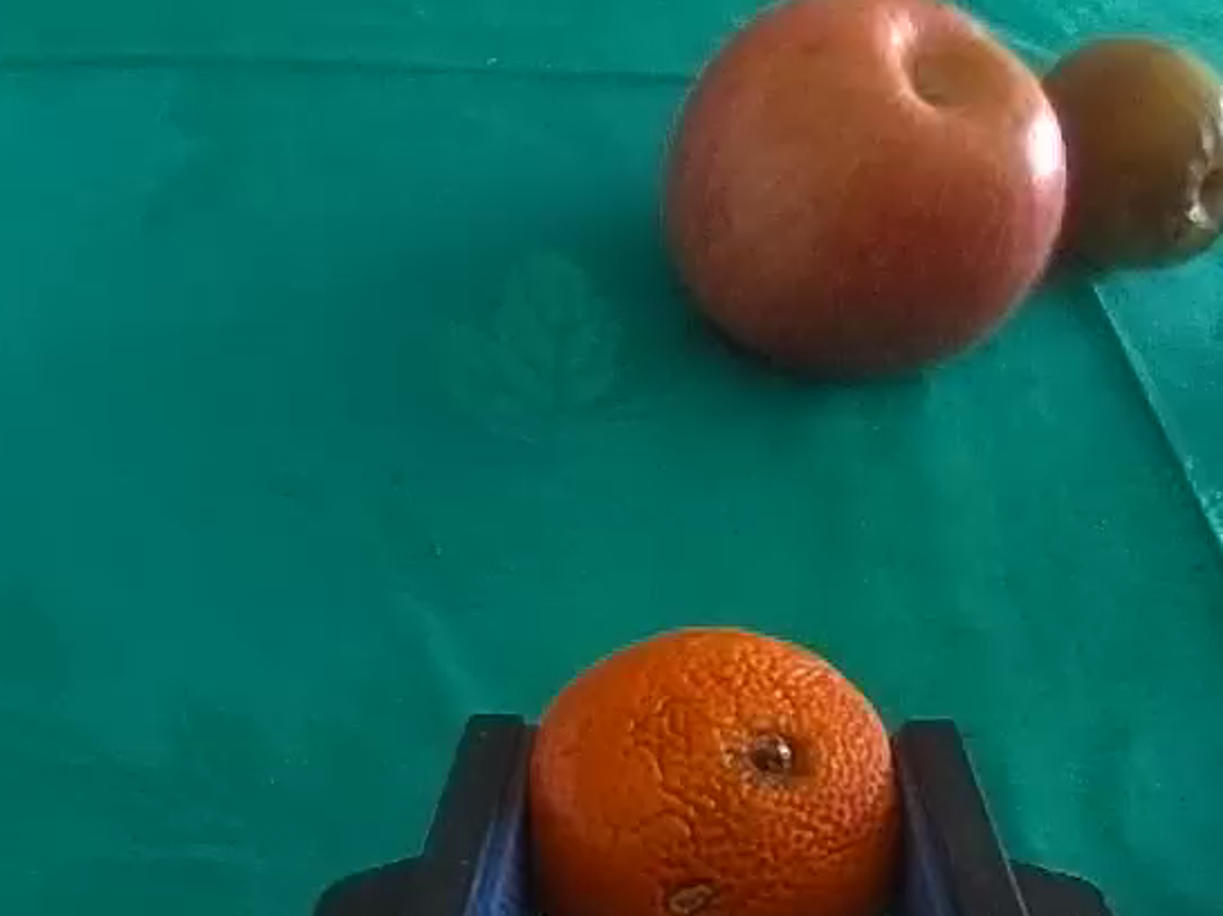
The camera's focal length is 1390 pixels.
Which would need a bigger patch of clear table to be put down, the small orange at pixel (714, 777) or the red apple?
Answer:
the red apple
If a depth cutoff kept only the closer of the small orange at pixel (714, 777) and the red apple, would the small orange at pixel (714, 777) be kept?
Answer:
yes
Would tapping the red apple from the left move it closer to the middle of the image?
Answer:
no
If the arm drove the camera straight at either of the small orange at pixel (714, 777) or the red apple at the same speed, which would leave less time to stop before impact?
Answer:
the small orange
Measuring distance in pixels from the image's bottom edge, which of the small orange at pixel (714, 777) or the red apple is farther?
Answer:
the red apple
